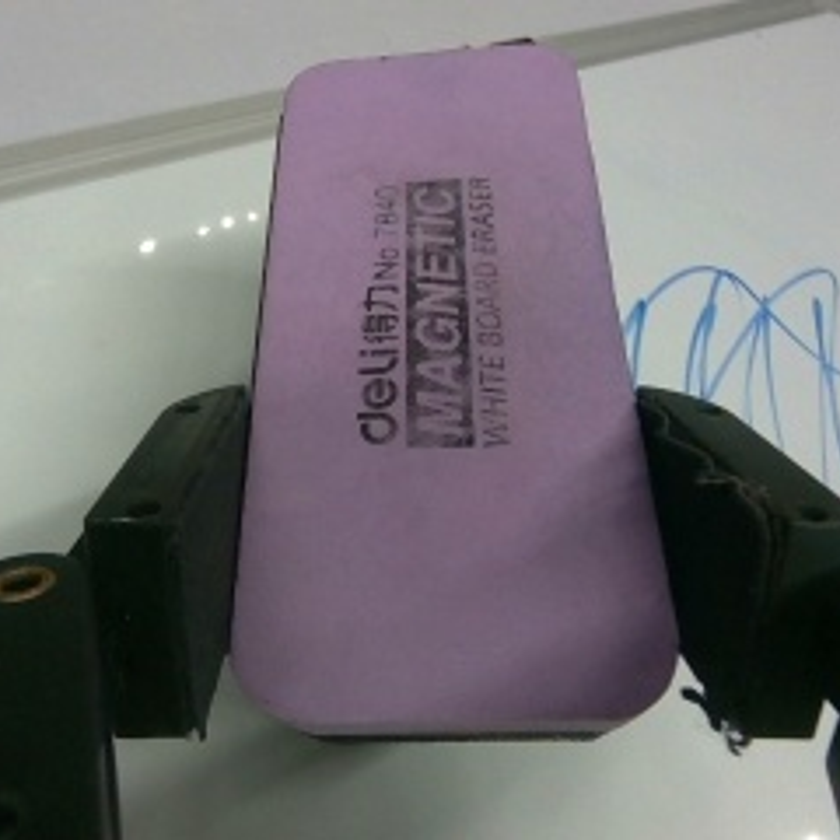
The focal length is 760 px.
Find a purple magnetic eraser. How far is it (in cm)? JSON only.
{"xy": [453, 607], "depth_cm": 8.0}
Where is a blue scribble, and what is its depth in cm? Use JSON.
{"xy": [747, 323], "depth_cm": 21.1}
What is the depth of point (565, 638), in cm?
7.9
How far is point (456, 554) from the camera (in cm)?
8.3
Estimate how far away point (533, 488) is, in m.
0.086
